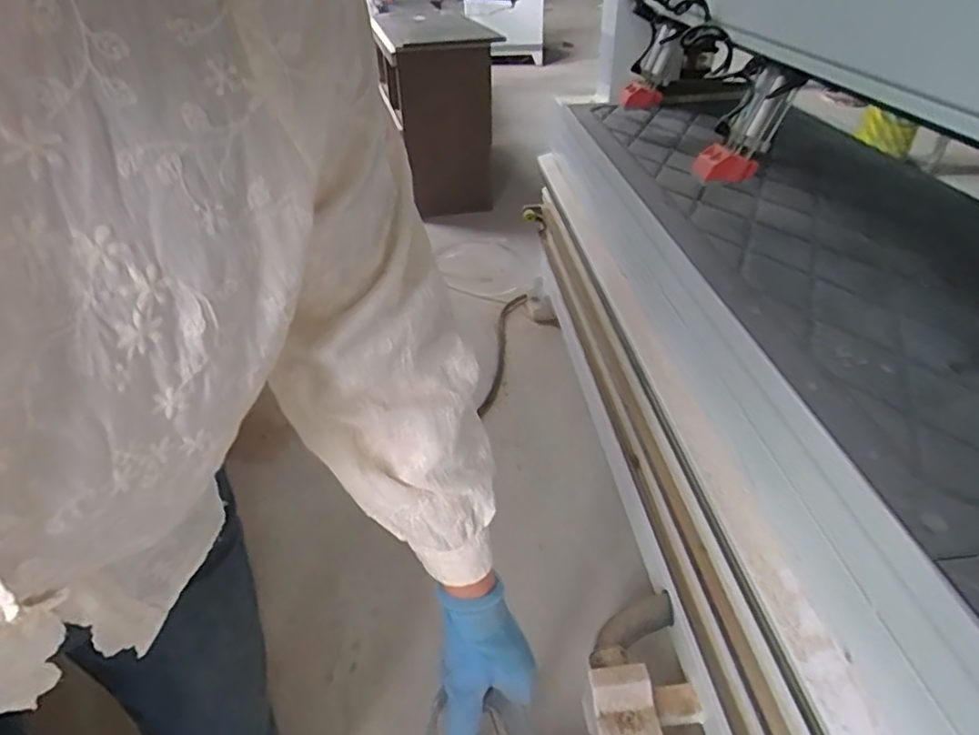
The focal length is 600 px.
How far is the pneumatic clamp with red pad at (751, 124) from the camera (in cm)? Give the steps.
Edge pixels: (786, 71), (701, 182)
Physical size ≈ 22.8 cm
Size in the image = √((786 - 701)² + (182 - 71)²) = 140 px
Depth = focal length × physical size / size in the image = 600 × 22.8 / 140 = 97.7 cm
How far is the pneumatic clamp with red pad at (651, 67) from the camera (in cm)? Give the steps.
Edge pixels: (675, 29), (628, 109)
Physical size ≈ 20.6 cm
Size in the image = √((675 - 628)² + (109 - 29)²) = 93 px
Depth = focal length × physical size / size in the image = 600 × 20.6 / 93 = 132.9 cm
